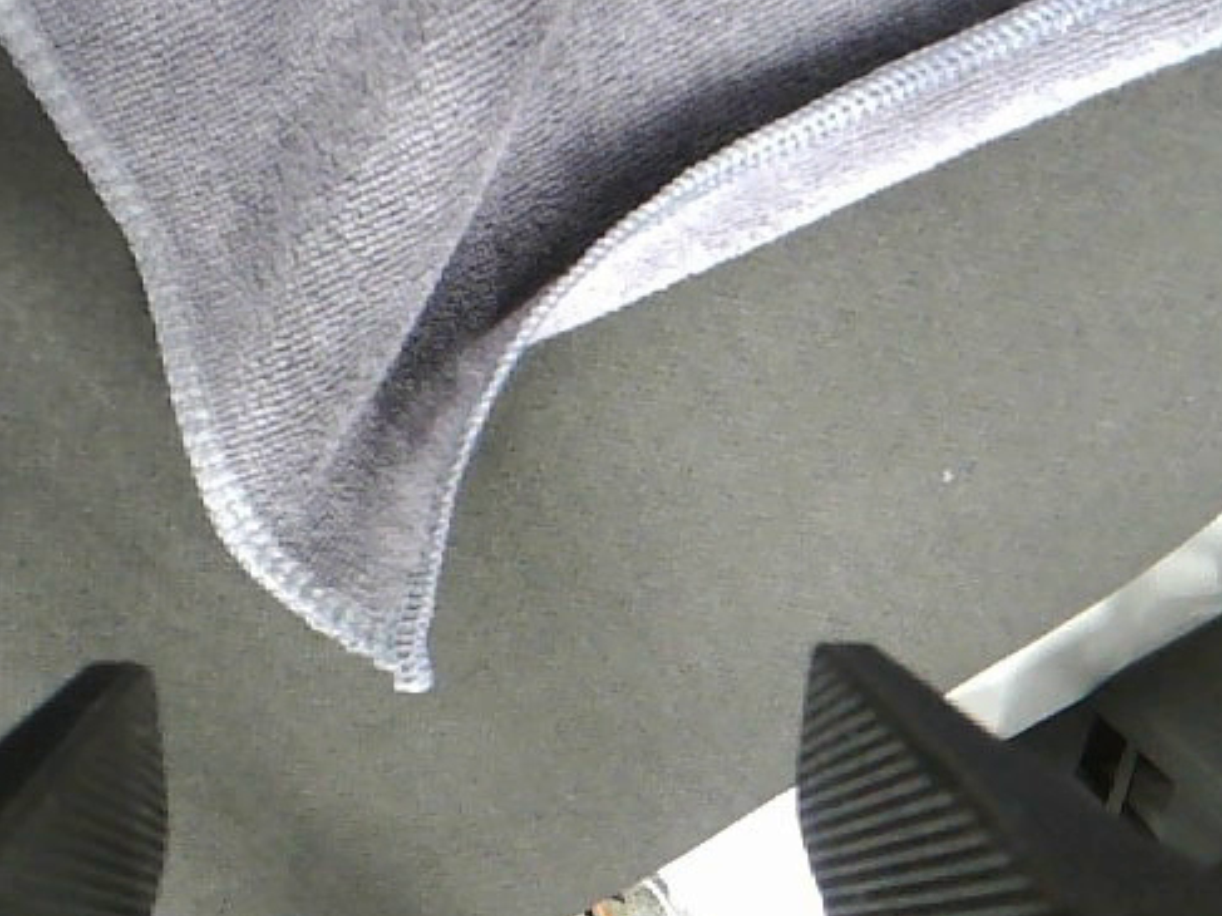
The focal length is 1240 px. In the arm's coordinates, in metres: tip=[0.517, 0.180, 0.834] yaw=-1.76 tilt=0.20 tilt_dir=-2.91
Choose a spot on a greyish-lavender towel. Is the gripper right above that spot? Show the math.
Greyish-lavender towel: at (395, 121)
Where the gripper would land: (420, 332)
Gap right in the picture ≈ -0.003 m
Gap up in the picture ≈ 0.033 m
Picture right, in the arm's axes = (cos(yaw), sin(yaw)) = (cos(-1.76), sin(-1.76)) = (-0.188, -0.982)
Picture up, in the arm's axes = (-sin(yaw), cos(yaw)) = (0.982, -0.188)
Move = gap right × picture right + gap up × picture up = -0.003 × (-0.188, -0.982) + 0.033 × (0.982, -0.188) = (0.033, -0.003) m
New position = tip + move = (0.517, 0.180) + (0.033, -0.003) = (0.550, 0.177) m
Length of the move = √(0.033² + (-0.003)²) = 0.033 m
Lined up (within 0.02 m)? 0.033 ≥ 0.02, so no
